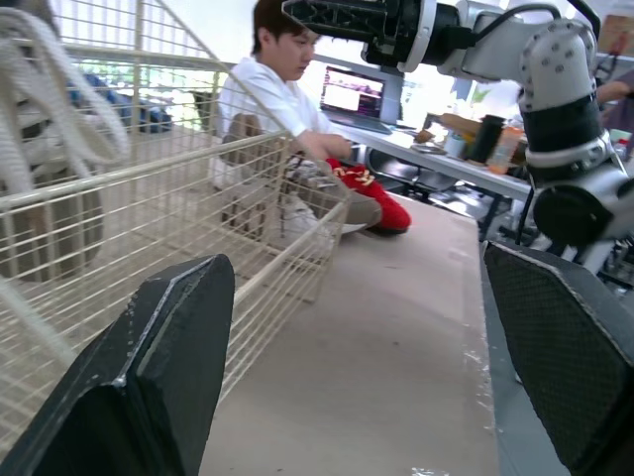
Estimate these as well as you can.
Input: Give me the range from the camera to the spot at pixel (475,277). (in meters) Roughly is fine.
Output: About 0.49 meters.
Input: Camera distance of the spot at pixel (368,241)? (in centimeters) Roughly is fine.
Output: About 52 centimeters.
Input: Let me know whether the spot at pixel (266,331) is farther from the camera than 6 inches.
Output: Yes.
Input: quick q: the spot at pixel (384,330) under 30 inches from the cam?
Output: Yes.
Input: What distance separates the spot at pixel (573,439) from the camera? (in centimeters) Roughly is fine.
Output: About 7 centimeters.
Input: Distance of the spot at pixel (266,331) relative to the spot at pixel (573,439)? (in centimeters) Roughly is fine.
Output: About 27 centimeters.
